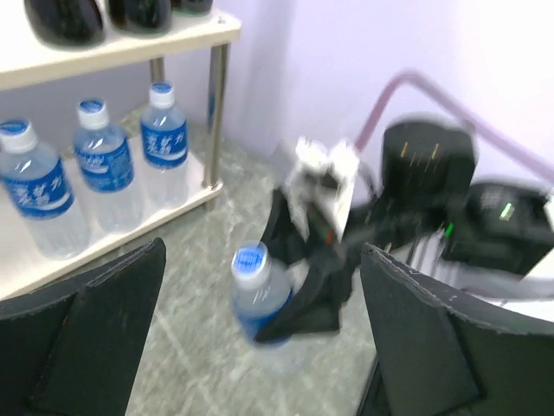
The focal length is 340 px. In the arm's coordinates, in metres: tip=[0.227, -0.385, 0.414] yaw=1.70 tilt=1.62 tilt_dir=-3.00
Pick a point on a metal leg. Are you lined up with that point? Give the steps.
Metal leg: at (220, 52)
Spot straight below the gripper: below the image
Gap right in the image: about -0.056 m
Gap up in the image: about 0.339 m
Image right, in the arm's axes = (cos(yaw), sin(yaw)) = (cos(1.70), sin(1.70)) = (-0.129, 0.992)
Image up, in the arm's axes = (-sin(yaw), cos(yaw)) = (-0.992, -0.129)
Move = gap right * image right + gap up * image up = -0.056 * (-0.129, 0.992) + 0.339 * (-0.992, -0.129) = (-0.329, -0.099) m
Target = tip + move = (0.227, -0.385) + (-0.329, -0.099) = (-0.102, -0.484) m
Distance to move = sqrt((-0.329)^2 + (-0.099)^2) = 0.344 m
Lined up (within 0.02 m)? 0.344 >= 0.02, so no
